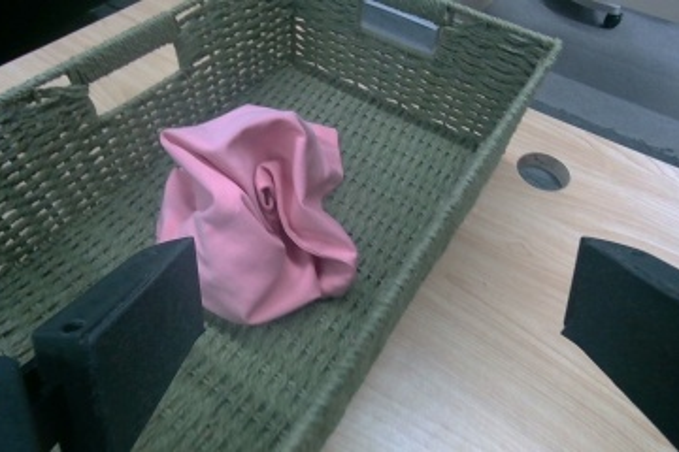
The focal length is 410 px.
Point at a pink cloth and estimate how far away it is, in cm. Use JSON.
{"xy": [255, 211], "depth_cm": 24.9}
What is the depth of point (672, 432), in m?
0.07
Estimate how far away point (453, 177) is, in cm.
37.0
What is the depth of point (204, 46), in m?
0.34
